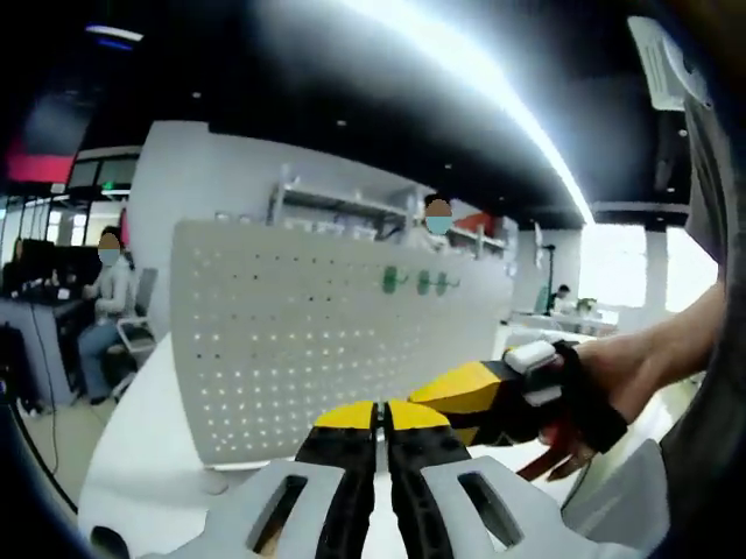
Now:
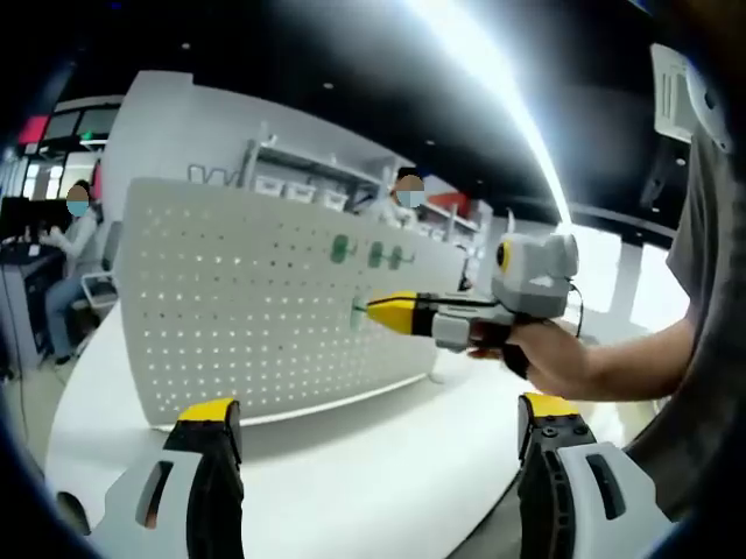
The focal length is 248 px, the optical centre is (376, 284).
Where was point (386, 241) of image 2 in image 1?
[431, 268]
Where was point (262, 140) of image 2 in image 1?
[286, 183]
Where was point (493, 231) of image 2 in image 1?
[521, 245]
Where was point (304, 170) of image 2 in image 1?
[330, 209]
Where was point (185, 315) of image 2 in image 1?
[236, 354]
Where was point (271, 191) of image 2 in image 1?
[304, 231]
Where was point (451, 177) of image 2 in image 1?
[473, 198]
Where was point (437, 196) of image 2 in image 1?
[463, 219]
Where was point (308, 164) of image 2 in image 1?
[333, 203]
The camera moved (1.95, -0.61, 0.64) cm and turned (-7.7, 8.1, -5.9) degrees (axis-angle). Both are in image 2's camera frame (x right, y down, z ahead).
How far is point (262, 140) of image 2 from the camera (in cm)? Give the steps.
Same point in image 1: (286, 183)
Lens distortion: too large to triangulate
Depth by eye ≈ 176.4 cm
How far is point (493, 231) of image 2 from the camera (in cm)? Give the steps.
Same point in image 1: (521, 245)
Lens distortion: too large to triangulate
Depth by eye ≈ 520.6 cm
